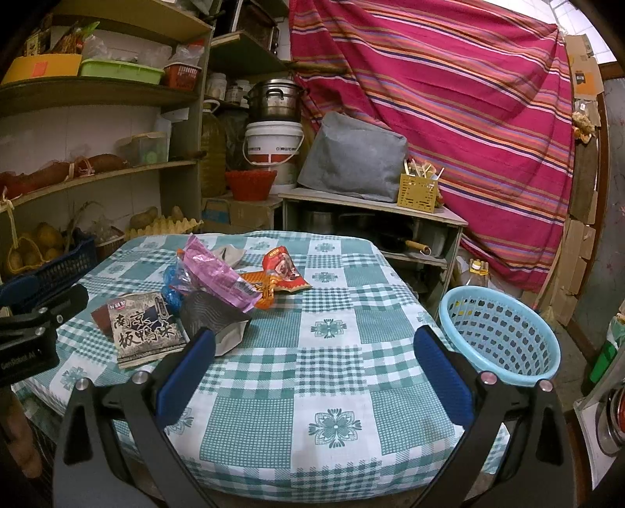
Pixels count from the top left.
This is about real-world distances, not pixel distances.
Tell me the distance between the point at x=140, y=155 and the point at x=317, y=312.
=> Approx. 810 millimetres.
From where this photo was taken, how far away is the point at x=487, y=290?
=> Approx. 384 millimetres.
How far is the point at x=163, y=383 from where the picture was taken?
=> Approx. 62 millimetres.
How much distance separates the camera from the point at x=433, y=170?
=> Approx. 993 millimetres.
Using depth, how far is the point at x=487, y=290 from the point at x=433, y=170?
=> Approx. 805 millimetres.
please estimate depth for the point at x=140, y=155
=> Approx. 632 millimetres.
